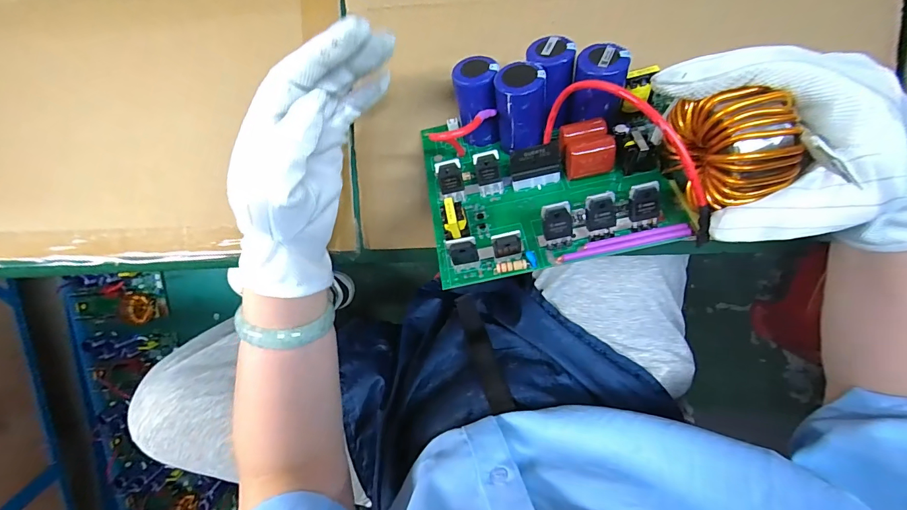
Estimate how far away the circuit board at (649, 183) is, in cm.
23.0
